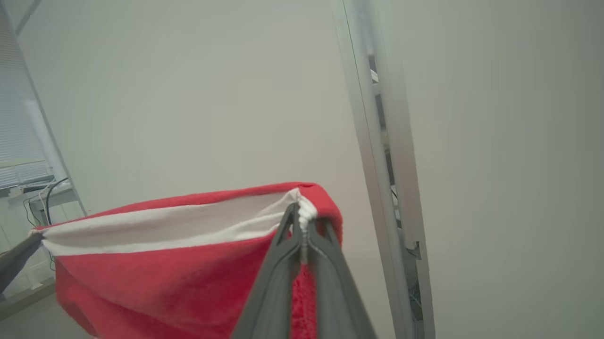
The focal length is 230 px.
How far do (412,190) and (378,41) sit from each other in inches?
8.34

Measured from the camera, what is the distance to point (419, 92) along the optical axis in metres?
0.305

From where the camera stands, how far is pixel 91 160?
0.629 metres

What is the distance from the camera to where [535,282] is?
0.967 ft

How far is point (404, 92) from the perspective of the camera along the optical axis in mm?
312

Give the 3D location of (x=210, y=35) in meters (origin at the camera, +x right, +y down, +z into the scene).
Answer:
(-0.158, -0.235, 0.404)

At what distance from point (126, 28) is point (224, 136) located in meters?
0.323

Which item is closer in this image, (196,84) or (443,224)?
(443,224)

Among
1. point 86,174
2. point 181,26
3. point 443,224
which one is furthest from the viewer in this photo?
point 86,174

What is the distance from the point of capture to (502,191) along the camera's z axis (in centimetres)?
29.1

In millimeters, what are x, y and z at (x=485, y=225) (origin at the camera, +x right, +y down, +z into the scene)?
(247, 76, 307)

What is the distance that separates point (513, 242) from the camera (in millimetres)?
296

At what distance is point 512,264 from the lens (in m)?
0.302

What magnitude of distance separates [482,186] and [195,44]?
0.511 m

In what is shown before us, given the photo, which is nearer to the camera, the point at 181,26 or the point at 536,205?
the point at 536,205

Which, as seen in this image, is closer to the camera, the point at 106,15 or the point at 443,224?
the point at 443,224

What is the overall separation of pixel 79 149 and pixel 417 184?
0.855m

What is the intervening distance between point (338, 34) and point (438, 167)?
0.758 ft

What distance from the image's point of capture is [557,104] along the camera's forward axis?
0.250 m

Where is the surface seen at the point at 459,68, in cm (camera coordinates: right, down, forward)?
(19.4, -12.4, 28.0)

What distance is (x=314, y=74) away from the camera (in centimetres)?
35.2

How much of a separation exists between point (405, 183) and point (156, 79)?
511mm

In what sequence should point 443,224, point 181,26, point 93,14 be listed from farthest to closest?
point 93,14
point 181,26
point 443,224
